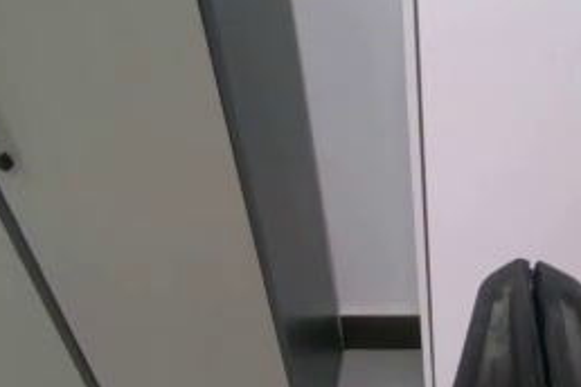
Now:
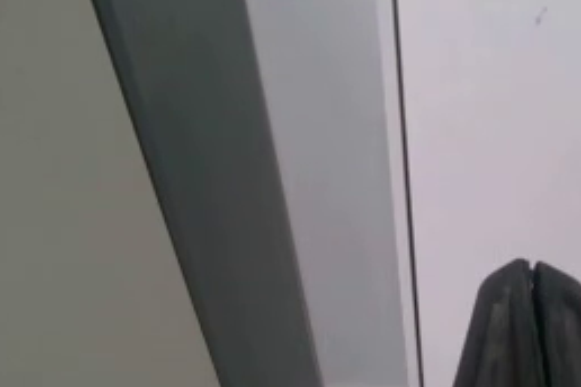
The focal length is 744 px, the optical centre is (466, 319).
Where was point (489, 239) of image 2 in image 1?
[484, 128]
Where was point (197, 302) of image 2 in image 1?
[244, 183]
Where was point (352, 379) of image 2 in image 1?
[365, 300]
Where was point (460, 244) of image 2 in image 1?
[461, 132]
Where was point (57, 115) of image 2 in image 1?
[144, 14]
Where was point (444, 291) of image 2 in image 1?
[447, 175]
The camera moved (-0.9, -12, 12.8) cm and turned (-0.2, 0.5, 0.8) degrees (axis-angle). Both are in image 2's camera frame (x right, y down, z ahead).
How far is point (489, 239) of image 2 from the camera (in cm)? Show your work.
In image 1: (484, 128)
Lens distortion: small
Corrected for the turn = (484, 128) rotated by (0.2, -0.5, -0.8) degrees = (475, 125)
Shift in y = 125 - 239 = -114 px
Pixels from centre = 125 - 319 = -194 px
Depth = (focal length * move down - pixels from centre * move ahead) / shift = (744 * (-12) - (-194) * 12.8) / (-114) = (-8928 - (-2483.2)) / (-114) = -6444.8 / (-114) = 56.5 cm
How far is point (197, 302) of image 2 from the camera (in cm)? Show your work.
In image 1: (244, 183)
Lens distortion: small
Corrected for the turn = (244, 183) rotated by (0.2, -0.5, -0.8) degrees = (235, 183)
Shift in y = 183 - 302 = -119 px
Pixels from centre = 183 - 319 = -136 px
Depth = (focal length * move down - pixels from centre * move ahead) / shift = (744 * (-12) - (-136) * 12.8) / (-119) = (-8928 - (-1740.8)) / (-119) = -7187.2 / (-119) = 60.4 cm
